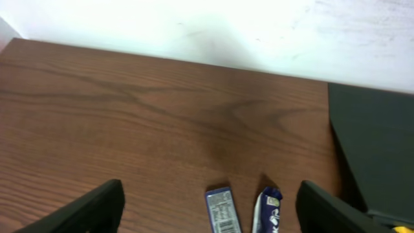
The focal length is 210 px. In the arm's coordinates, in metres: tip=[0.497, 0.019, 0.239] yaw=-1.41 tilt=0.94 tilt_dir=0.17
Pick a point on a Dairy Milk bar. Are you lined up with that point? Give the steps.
Dairy Milk bar: at (268, 210)
Where the gripper would land, going straight down: (208, 215)
Error right in the picture ≈ 0.083 m
Error up in the picture ≈ 0.006 m
Picture right, in the arm's axes = (cos(yaw), sin(yaw)) = (cos(-1.41), sin(-1.41)) = (0.160, -0.987)
Picture up, in the arm's axes = (-sin(yaw), cos(yaw)) = (0.987, 0.160)
Move = error right · picture right + error up · picture up = 0.083 · (0.160, -0.987) + 0.006 · (0.987, 0.160) = (0.019, -0.081) m
New position = tip + move = (0.497, 0.019) + (0.019, -0.081) = (0.516, -0.062) m
Distance to move = √(0.019² + (-0.081)²) = 0.083 m
Lined up (within 0.02 m)? 0.083 ≥ 0.02, so no
